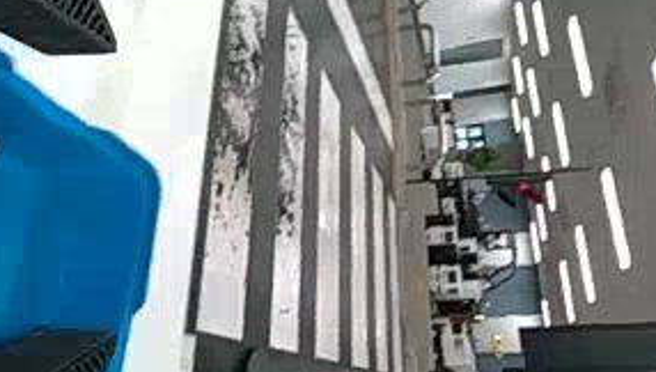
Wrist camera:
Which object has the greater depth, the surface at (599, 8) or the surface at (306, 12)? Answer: surface at (599, 8)
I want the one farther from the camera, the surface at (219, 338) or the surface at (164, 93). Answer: surface at (219, 338)
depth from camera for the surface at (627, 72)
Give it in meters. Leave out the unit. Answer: 5.33
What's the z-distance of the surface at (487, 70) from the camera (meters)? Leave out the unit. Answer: 10.30
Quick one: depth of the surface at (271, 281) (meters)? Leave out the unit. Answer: 2.67
